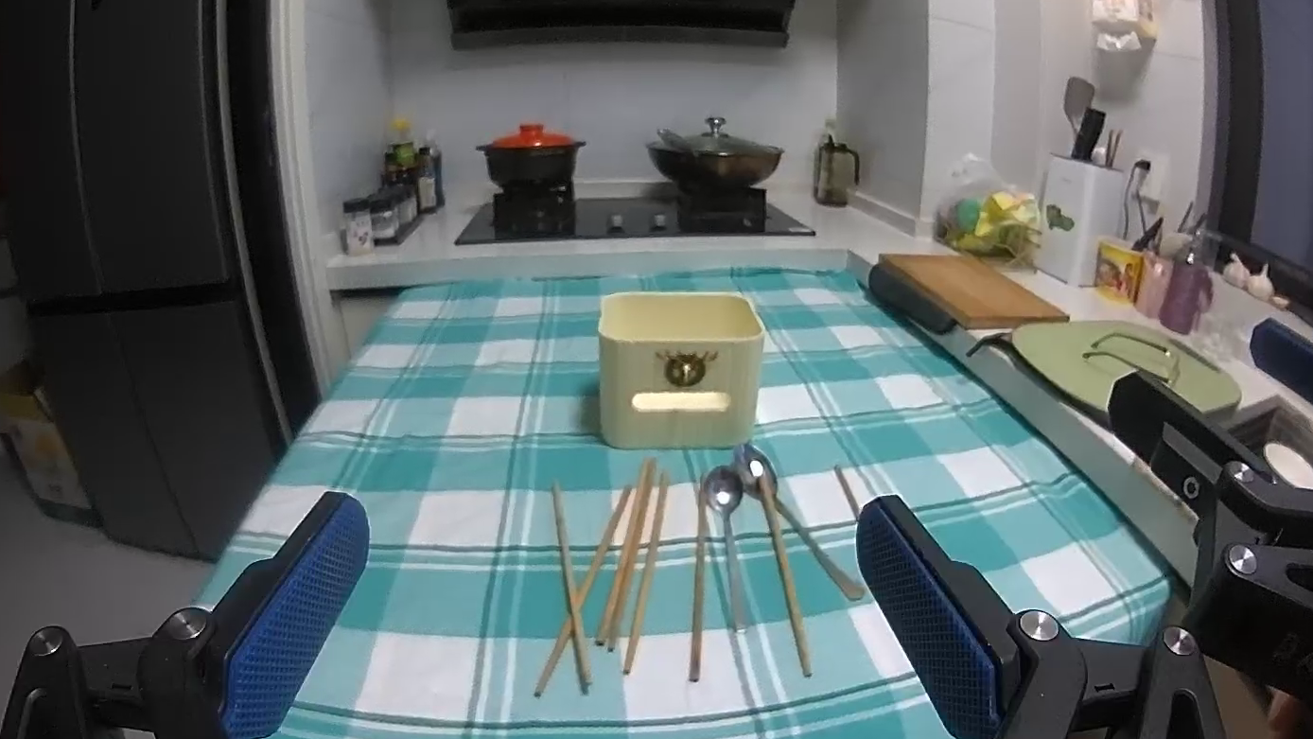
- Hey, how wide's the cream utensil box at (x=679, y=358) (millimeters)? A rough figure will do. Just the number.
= 155
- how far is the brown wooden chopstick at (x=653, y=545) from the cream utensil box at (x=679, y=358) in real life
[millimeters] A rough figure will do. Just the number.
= 177
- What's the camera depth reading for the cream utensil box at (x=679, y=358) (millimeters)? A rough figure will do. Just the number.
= 543
